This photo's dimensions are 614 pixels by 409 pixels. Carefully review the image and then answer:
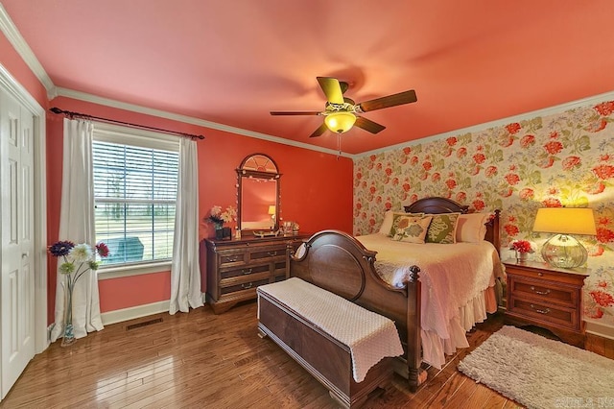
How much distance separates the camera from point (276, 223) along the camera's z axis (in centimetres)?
402

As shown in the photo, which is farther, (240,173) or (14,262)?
(240,173)

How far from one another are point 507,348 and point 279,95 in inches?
129

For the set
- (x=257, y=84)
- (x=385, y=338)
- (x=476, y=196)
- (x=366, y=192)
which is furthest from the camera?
(x=366, y=192)

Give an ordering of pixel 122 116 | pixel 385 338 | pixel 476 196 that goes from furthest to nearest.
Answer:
pixel 476 196 → pixel 122 116 → pixel 385 338

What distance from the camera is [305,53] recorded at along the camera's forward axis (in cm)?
183

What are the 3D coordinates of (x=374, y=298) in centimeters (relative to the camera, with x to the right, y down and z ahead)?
(56, 77, 200)

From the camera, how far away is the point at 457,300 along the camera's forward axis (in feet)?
6.97

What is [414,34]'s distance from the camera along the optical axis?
1.63 metres

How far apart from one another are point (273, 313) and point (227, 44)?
225cm

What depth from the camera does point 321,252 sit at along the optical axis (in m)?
2.49

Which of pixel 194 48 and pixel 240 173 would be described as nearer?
pixel 194 48

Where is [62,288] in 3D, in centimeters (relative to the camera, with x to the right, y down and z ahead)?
(-241, 83, 239)

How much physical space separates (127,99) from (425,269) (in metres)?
3.43

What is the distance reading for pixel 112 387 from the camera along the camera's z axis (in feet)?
5.90

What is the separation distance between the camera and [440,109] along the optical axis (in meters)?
2.88

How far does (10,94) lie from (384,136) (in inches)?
160

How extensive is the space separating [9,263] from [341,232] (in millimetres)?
2530

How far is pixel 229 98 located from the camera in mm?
2625

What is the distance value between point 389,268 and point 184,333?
7.27ft

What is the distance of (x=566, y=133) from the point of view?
2.76 meters

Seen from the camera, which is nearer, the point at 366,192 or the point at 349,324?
the point at 349,324

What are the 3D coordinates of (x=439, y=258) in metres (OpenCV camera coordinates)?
(1.18, 0.48, 2.15)
